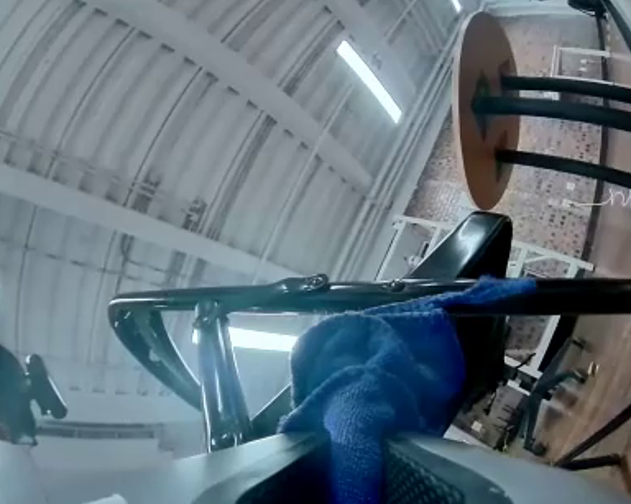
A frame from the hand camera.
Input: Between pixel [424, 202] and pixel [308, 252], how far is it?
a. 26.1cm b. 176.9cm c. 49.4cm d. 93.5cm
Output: b. 176.9cm
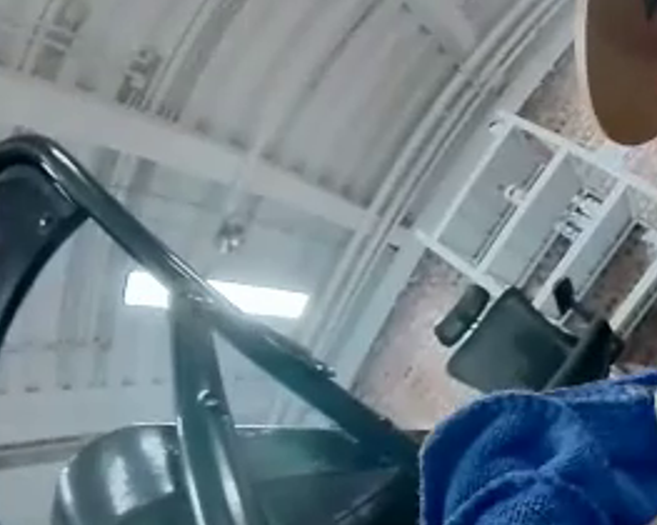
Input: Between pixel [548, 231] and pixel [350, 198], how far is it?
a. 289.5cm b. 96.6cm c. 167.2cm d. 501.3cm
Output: c. 167.2cm
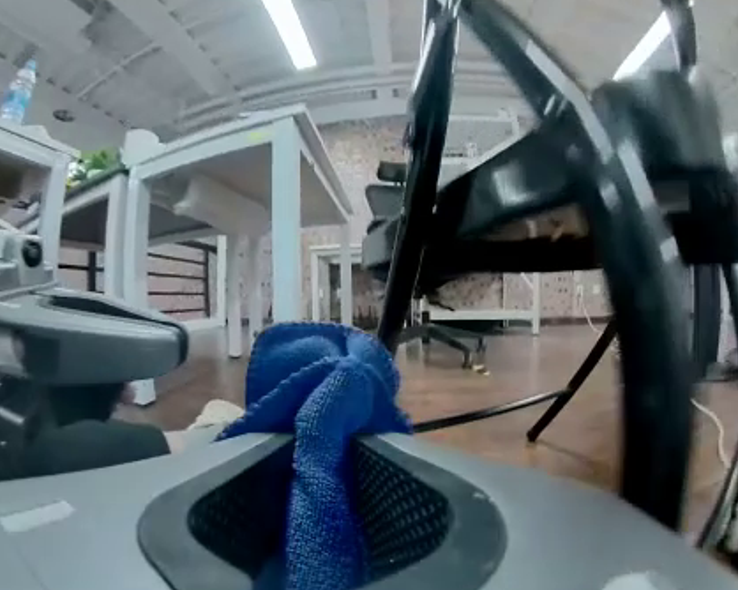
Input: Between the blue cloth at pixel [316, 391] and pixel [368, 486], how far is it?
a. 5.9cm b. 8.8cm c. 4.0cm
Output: c. 4.0cm
